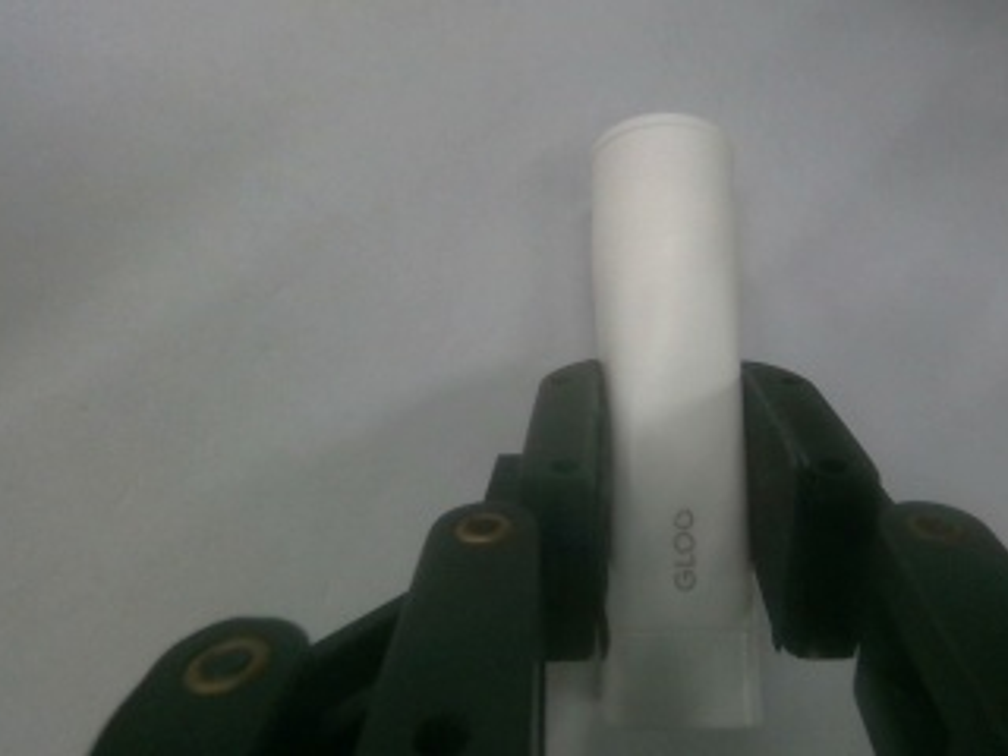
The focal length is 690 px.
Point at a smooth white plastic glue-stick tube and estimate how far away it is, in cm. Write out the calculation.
Location: (663, 351)
Opposite edges: (611, 423), (740, 421)
Size in pixels = sqrt((740 - 611)^2 + (423 - 421)^2) = 129 px
Physical size ≈ 1.6 cm
Depth = focal length * physical size / size in pixels = 690 * 1.6 / 129 = 8.6 cm
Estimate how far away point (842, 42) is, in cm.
15.8
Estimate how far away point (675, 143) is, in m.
0.09
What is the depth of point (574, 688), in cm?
8.8
